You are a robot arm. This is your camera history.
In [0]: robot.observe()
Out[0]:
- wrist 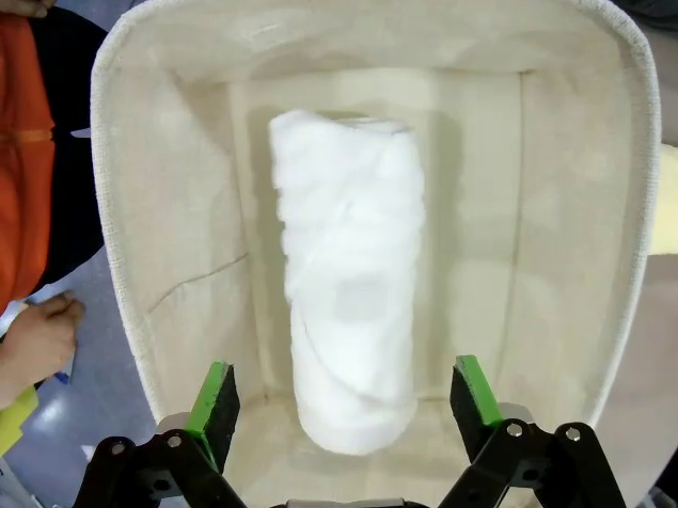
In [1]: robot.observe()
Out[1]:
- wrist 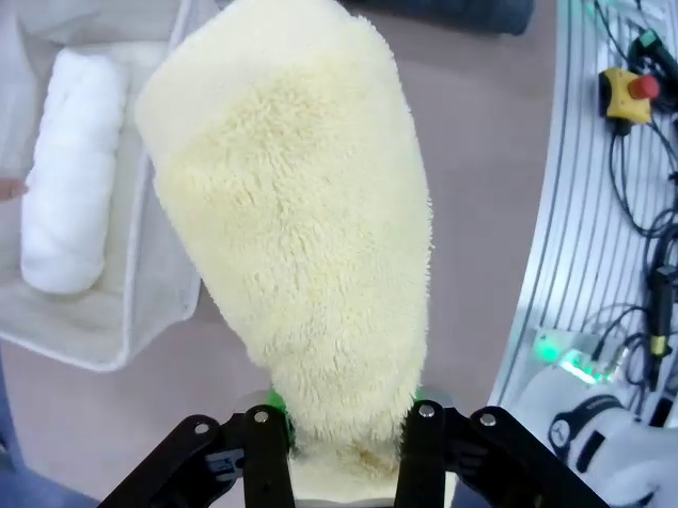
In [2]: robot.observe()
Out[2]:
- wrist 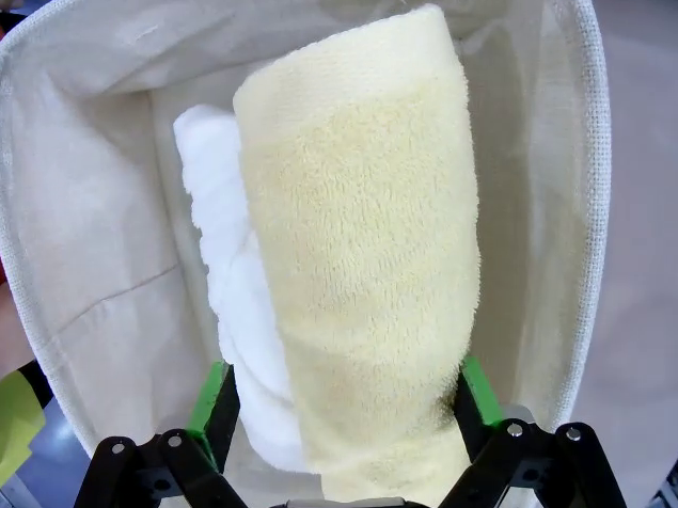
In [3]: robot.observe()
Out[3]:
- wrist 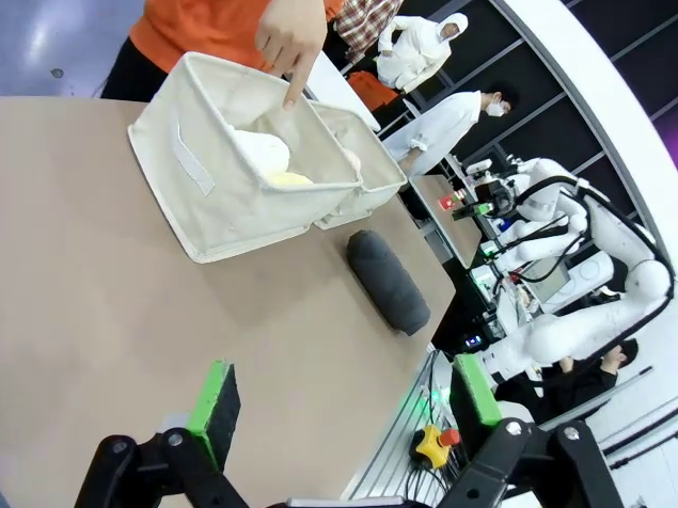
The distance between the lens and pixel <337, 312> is 60.3 cm.
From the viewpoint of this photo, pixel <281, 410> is 40.9 cm away.
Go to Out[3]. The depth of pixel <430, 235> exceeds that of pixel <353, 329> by 145.8 cm.
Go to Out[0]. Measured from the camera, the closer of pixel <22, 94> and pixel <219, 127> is pixel <219, 127>.
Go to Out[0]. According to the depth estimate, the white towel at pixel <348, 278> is 20.7 cm from the camera.
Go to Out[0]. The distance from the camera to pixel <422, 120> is 24.2 cm.
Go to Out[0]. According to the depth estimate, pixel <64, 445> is 170.9 cm from the camera.
